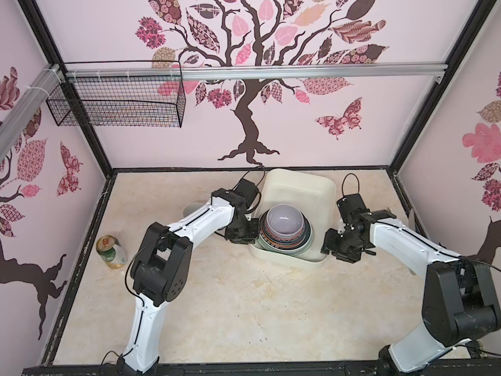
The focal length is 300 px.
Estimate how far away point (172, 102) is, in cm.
81.9
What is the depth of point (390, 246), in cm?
60.9
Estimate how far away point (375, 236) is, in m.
0.646
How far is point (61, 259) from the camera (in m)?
0.959
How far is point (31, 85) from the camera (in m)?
0.810
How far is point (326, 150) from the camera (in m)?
1.218
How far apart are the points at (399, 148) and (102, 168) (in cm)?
119.3
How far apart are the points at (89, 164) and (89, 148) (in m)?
0.061
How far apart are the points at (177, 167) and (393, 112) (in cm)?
86.5
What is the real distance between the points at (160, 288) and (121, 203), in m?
0.665
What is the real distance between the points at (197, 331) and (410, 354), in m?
0.520
